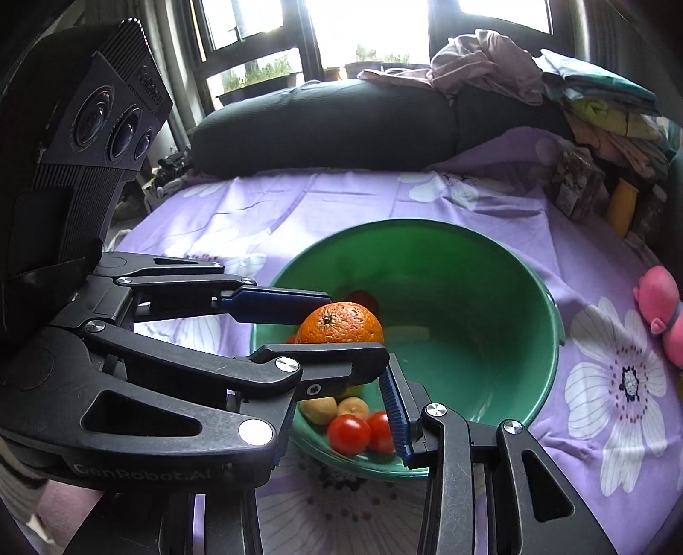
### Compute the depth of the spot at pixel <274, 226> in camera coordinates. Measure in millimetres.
about 372 mm

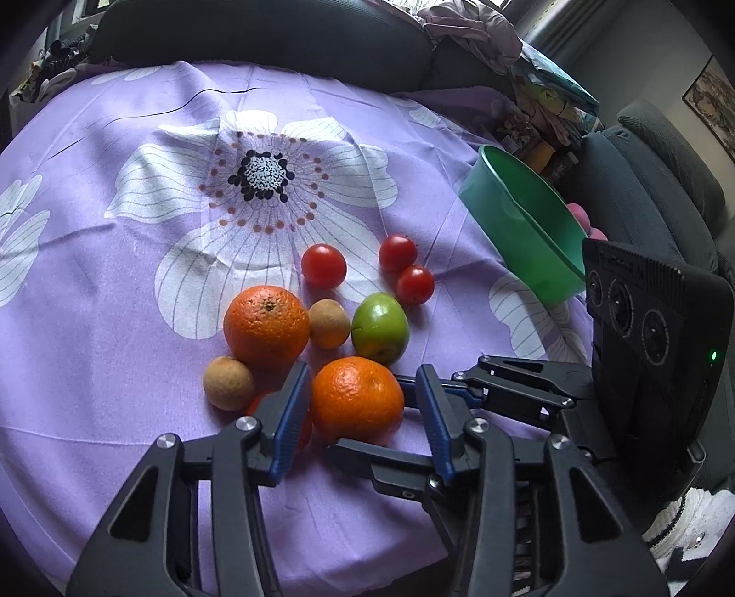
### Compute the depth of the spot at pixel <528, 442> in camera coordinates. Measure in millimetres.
about 72 mm

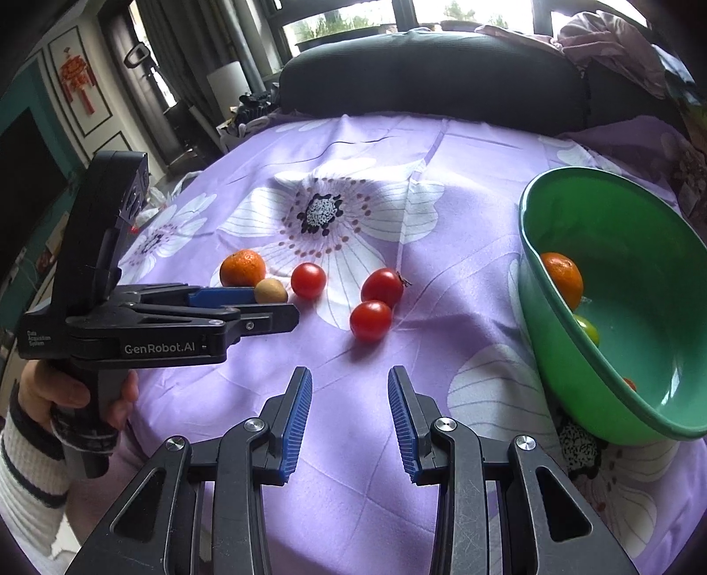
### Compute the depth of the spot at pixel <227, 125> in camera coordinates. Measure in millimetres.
about 657 mm

